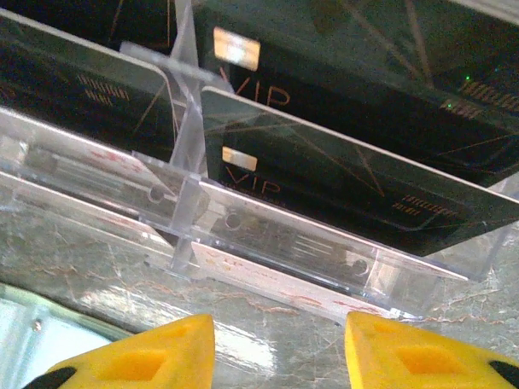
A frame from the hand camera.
In standard image coordinates, where y grows downward, which of the dark card at column 433, row 81 or the black VIP card at column 270, row 155 has the larger y value?
=> the black VIP card
To help someone find the dark card at column 433, row 81, should I tell them to look left of the black VIP card at column 270, row 155 in the image?
=> no
Which of the two gets the larger horizontal pixel coordinate, the dark card at column 433, row 81 or the black VIP card at column 270, row 155?
=> the dark card
